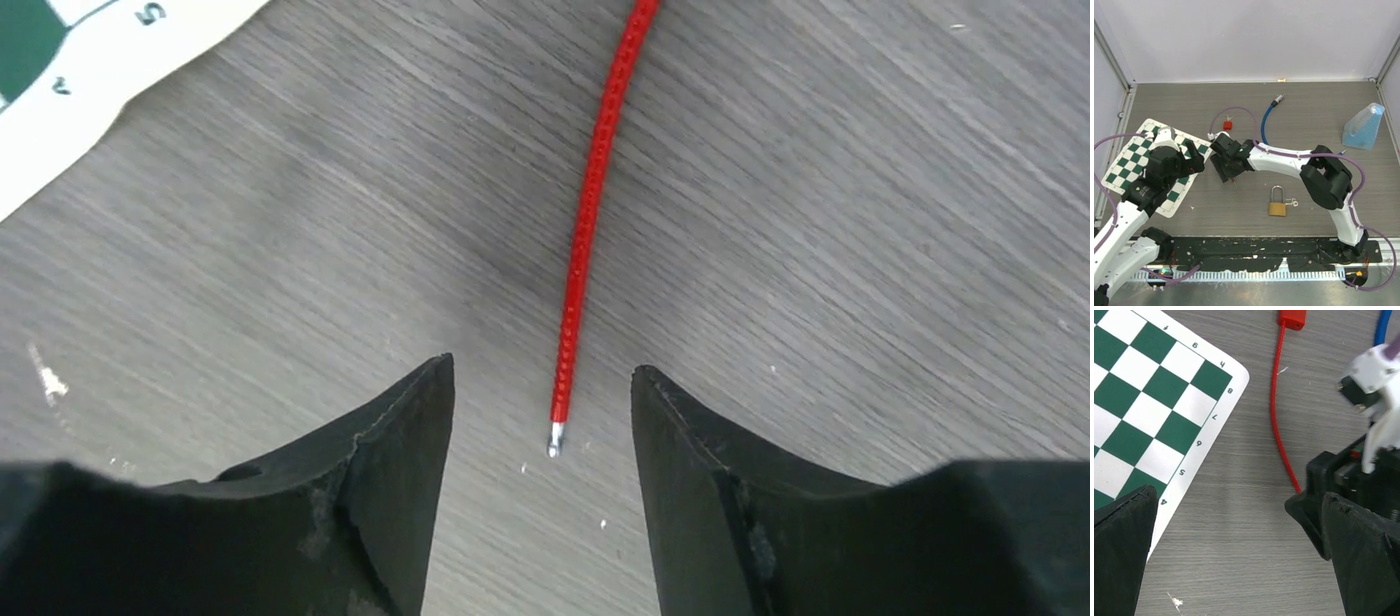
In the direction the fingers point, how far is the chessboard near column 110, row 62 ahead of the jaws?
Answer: 0.064 meters.
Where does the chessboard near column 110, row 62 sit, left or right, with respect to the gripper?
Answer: Left.
